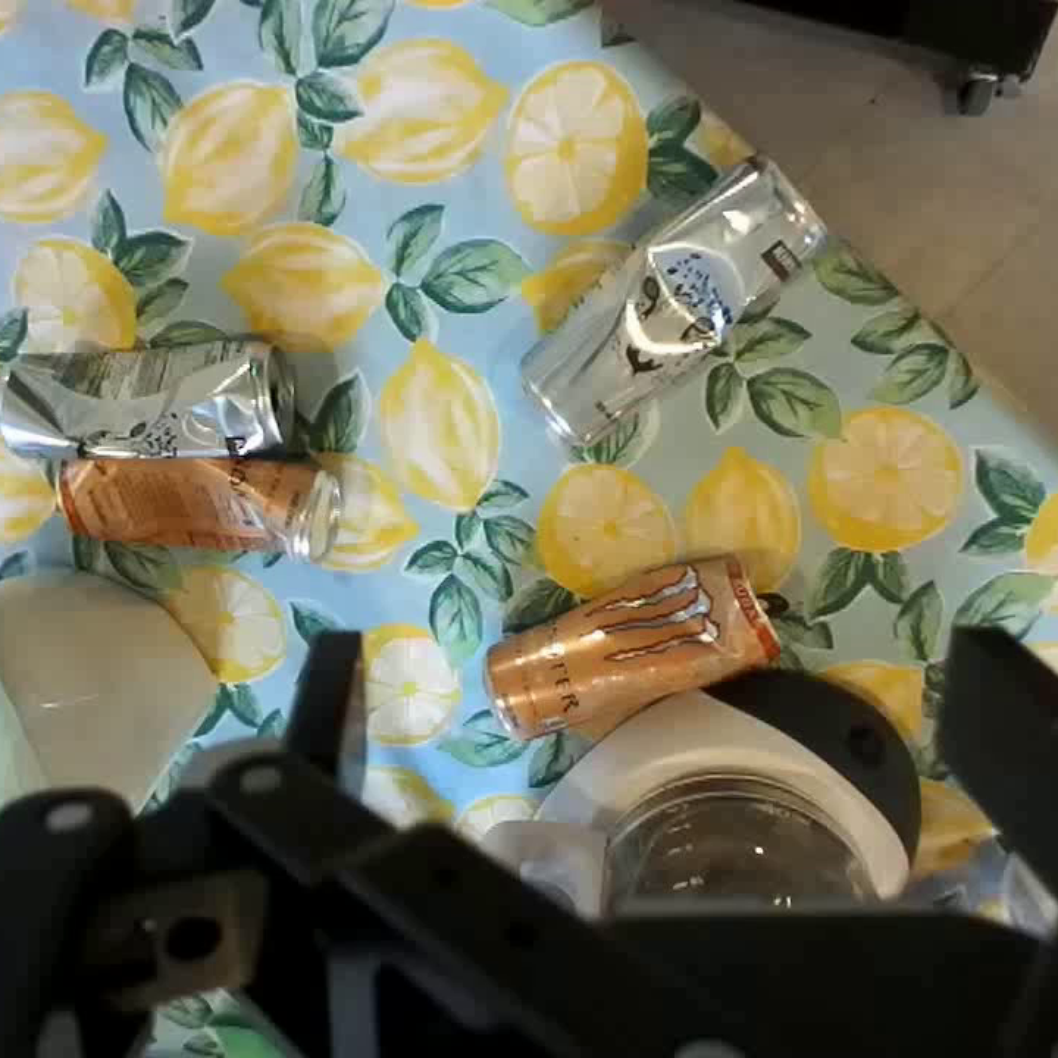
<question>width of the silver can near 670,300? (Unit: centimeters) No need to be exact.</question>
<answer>6</answer>
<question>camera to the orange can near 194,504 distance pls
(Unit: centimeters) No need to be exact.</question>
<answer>60</answer>
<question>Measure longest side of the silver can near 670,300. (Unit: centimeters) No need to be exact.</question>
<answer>15</answer>
